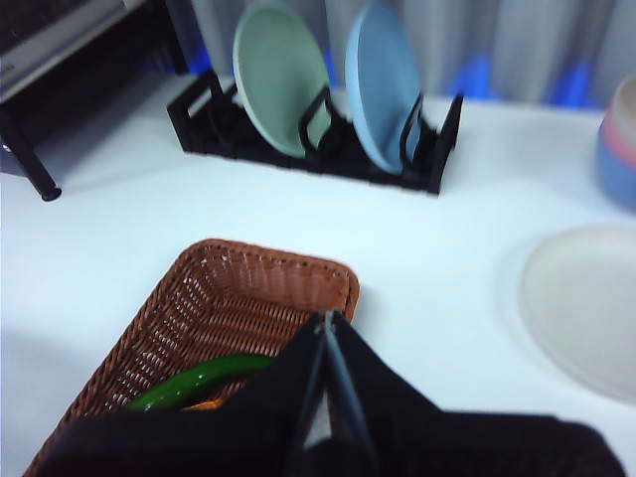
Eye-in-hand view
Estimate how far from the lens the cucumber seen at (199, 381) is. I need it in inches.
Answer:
15.4 inches.
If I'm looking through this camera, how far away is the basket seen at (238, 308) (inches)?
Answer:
18.8 inches.
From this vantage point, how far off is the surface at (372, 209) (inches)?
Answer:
23.3 inches.
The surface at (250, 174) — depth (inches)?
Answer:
26.1 inches.
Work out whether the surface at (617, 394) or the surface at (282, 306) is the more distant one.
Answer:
The surface at (282, 306).
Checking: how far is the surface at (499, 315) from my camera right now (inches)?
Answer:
18.2 inches.
